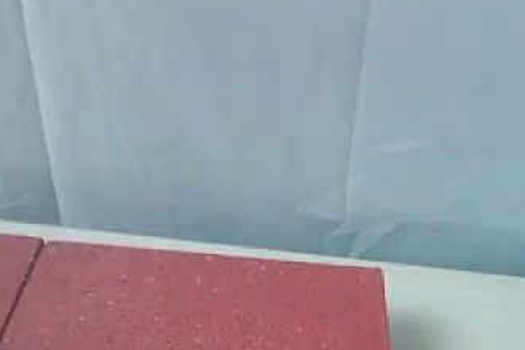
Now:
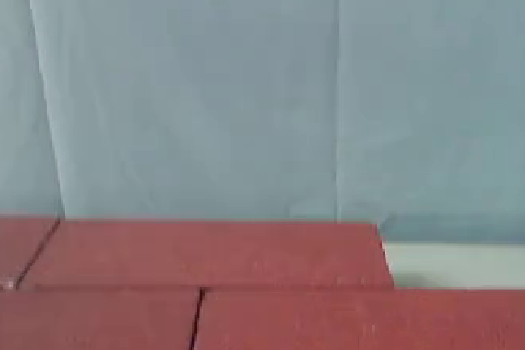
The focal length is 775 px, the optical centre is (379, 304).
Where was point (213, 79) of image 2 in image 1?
[221, 71]
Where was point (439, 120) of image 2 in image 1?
[467, 136]
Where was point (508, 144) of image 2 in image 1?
out of view
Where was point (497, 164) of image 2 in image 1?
[524, 185]
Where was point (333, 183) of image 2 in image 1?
[344, 187]
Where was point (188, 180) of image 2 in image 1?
[186, 170]
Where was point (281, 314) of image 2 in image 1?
out of view
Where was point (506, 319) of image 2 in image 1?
out of view
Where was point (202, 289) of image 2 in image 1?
out of view
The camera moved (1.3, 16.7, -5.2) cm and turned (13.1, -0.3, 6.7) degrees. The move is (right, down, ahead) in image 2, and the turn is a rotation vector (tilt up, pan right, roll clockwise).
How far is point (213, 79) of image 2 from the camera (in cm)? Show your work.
In image 1: (221, 71)
Lens distortion: small
With the camera's turn undone = (221, 71) rotated by (-13.1, 0.3, -6.7) degrees = (216, 273)
Parallax in y = 273 - 79 = 194 px
Pixels from centre = 273 - 304 = -31 px
Depth = (focal length * move down - pixels from centre * move ahead) / parallax = (775 * 16.7 - (-31) * (-5.2)) / 194 = (12942.5 - 161.2) / 194 = 12781.3 / 194 = 65.9 cm
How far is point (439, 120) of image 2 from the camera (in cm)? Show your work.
In image 1: (467, 136)
Lens distortion: small
With the camera's turn undone = (467, 136) rotated by (-13.1, 0.3, -6.7) degrees = (459, 306)
Parallax in y = 306 - 120 = 186 px
Pixels from centre = 306 - 304 = 2 px
Depth = (focal length * move down - pixels from centre * move ahead) / parallax = (775 * 16.7 - 2 * (-5.2)) / 186 = (12942.5 - (-10.4)) / 186 = 12952.9 / 186 = 69.6 cm
